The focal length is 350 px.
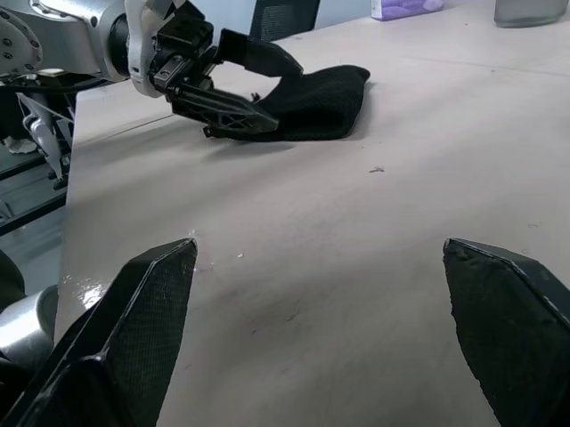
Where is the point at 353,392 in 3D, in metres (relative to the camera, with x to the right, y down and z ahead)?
(0.022, 0.053, 0.103)

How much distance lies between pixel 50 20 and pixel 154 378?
29.4 centimetres

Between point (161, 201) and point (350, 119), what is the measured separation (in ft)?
0.473

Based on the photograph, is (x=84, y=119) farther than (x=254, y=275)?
Yes

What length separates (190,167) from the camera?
257 millimetres

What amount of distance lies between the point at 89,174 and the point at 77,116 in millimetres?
230

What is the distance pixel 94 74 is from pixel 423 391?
31.8 cm

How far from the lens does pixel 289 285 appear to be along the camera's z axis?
14.5 cm

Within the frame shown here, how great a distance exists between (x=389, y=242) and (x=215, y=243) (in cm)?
8.3

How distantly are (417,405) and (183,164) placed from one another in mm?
221

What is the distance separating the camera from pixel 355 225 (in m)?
0.168

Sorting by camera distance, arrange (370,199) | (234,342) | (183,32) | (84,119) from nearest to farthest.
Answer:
(234,342) < (370,199) < (183,32) < (84,119)

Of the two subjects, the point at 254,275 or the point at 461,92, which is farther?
the point at 461,92

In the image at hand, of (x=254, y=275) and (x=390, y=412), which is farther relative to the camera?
(x=254, y=275)

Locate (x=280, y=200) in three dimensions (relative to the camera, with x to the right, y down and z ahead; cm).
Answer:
(0.0, -0.7, 19.9)

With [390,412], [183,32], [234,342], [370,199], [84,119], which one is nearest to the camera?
[390,412]

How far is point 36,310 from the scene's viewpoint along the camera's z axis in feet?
0.957

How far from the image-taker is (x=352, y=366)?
0.110m

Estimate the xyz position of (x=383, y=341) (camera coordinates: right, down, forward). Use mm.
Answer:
(34, 42, 115)

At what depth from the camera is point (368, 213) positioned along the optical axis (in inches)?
6.85

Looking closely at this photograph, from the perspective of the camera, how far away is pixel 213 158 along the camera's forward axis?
0.261 meters

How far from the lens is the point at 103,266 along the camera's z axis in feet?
0.600

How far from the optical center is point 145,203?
8.98 inches
